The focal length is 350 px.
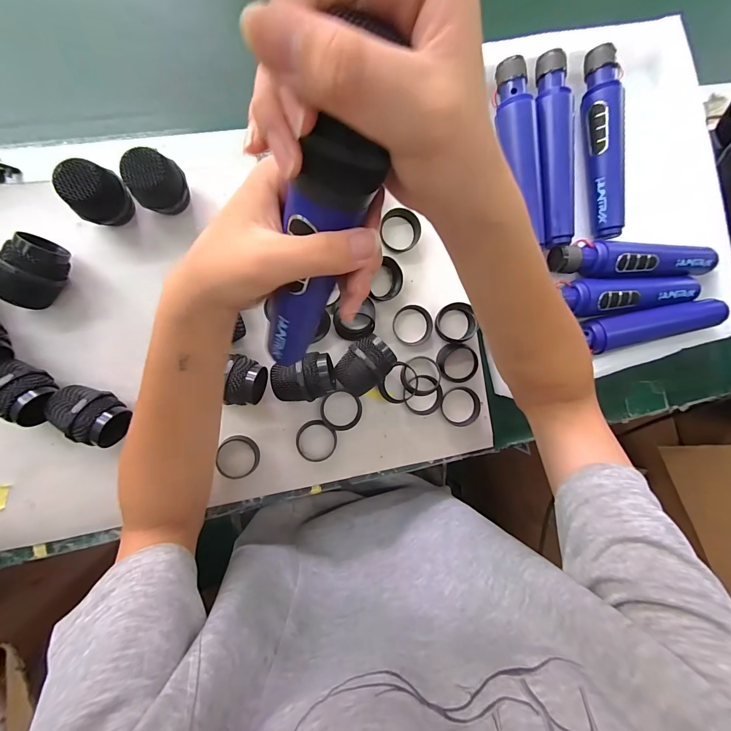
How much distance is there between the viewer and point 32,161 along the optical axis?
339 mm

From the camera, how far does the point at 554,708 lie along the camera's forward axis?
0.647ft

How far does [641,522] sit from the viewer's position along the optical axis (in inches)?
8.97

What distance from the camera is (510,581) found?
278 millimetres

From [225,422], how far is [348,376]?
0.456ft

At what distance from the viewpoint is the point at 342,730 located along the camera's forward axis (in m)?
0.196

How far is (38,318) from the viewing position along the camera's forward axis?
337 mm

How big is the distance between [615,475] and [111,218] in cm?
47.5

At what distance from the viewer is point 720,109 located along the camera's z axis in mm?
433

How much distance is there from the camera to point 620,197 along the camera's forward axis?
37.4 centimetres

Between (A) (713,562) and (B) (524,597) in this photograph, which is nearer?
(B) (524,597)

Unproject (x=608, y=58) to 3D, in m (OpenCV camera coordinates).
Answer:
(0.252, -0.319, 0.367)

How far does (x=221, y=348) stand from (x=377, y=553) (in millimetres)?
313

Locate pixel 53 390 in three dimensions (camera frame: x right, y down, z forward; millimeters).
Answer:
(-286, 23, 323)

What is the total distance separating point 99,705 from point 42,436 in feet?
0.843

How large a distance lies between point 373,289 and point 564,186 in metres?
0.225

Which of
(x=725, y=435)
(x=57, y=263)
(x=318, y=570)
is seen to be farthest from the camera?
(x=725, y=435)

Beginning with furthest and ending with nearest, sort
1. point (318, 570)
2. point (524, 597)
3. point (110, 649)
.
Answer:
point (318, 570) → point (524, 597) → point (110, 649)

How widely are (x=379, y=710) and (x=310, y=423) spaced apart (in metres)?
0.235

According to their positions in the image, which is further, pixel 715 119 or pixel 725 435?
pixel 725 435

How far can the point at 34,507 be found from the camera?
34.2 cm

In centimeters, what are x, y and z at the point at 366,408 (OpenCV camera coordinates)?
(0.1, 4.7, 38.6)
